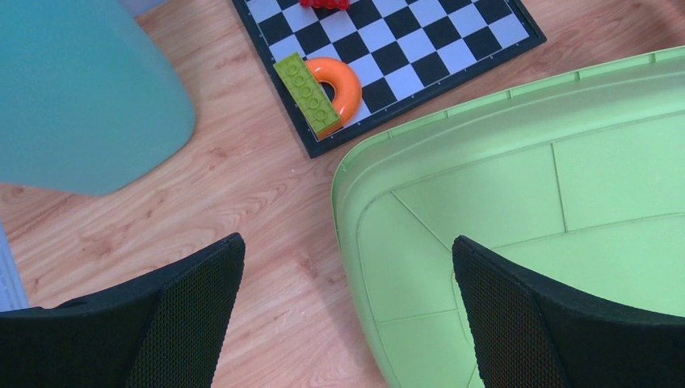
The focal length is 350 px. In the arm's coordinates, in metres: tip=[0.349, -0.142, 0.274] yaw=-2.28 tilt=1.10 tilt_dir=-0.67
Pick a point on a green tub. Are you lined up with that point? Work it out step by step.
Green tub: pixel (448, 177)
Going straight down, the gripper lands at: (366, 265)
Error right in the image ≈ 0.054 m
Error up in the image ≈ 0.044 m
Image right, in the arm's axes = (cos(yaw), sin(yaw)) = (cos(-2.28), sin(-2.28)) = (-0.651, -0.759)
Image up, in the arm's axes = (-sin(yaw), cos(yaw)) = (0.759, -0.651)
Move = error right × image right + error up × image up = 0.054 × (-0.651, -0.759) + 0.044 × (0.759, -0.651) = (-0.002, -0.070) m
Target = tip + move = (0.349, -0.142) + (-0.002, -0.070) = (0.347, -0.212) m
Distance to move = √((-0.002)² + (-0.070)²) = 0.070 m
Lined up (within 0.02 m)? 0.070 ≥ 0.02, so no
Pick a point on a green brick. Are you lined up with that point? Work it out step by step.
Green brick: pixel (310, 97)
Going straight down, the gripper lands at: (366, 265)
Error right in the image ≈ -0.061 m
Error up in the image ≈ 0.179 m
Image right, in the arm's axes = (cos(yaw), sin(yaw)) = (cos(-2.28), sin(-2.28)) = (-0.651, -0.759)
Image up, in the arm's axes = (-sin(yaw), cos(yaw)) = (0.759, -0.651)
Move = error right × image right + error up × image up = -0.061 × (-0.651, -0.759) + 0.179 × (0.759, -0.651) = (0.176, -0.070) m
Target = tip + move = (0.349, -0.142) + (0.176, -0.070) = (0.525, -0.212) m
Distance to move = √(0.176² + (-0.070)²) = 0.189 m
Lined up (within 0.02 m)? 0.189 ≥ 0.02, so no
